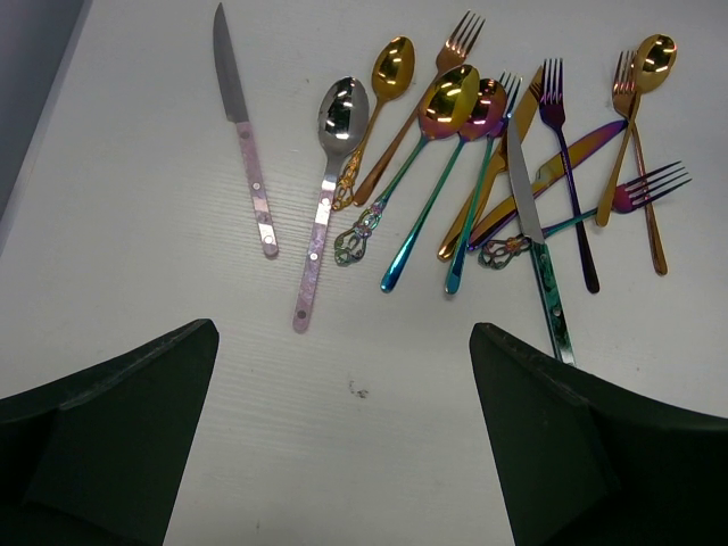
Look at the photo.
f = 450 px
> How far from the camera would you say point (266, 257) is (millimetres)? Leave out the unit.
350
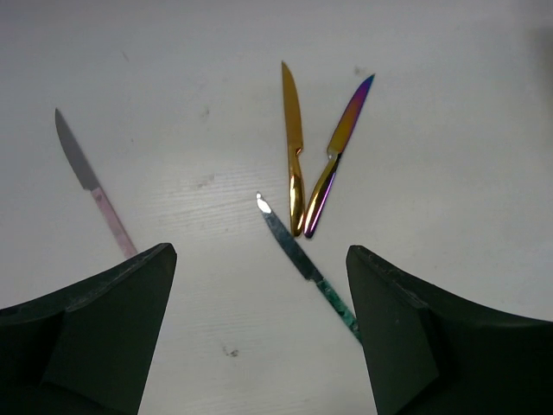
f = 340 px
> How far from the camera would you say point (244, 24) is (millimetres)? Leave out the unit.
429
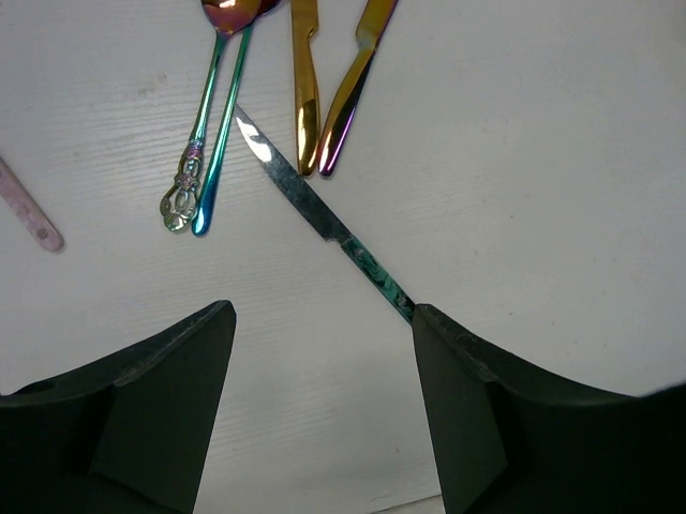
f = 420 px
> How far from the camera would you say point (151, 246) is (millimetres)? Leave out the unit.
277
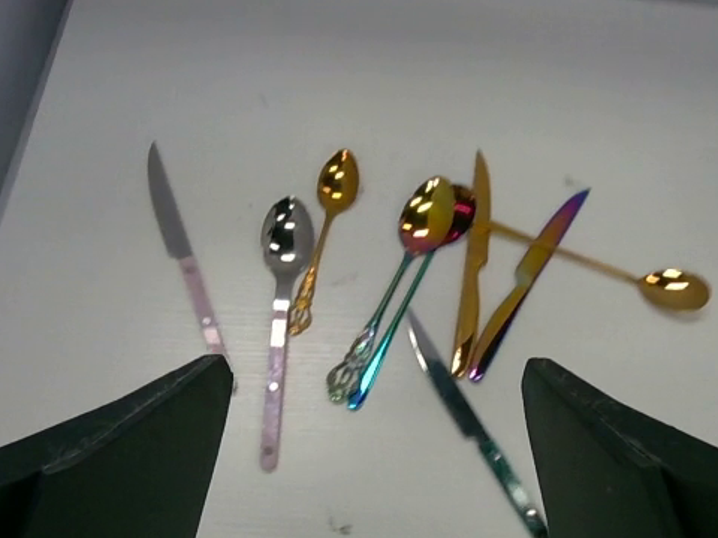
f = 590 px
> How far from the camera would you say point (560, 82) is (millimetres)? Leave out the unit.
579
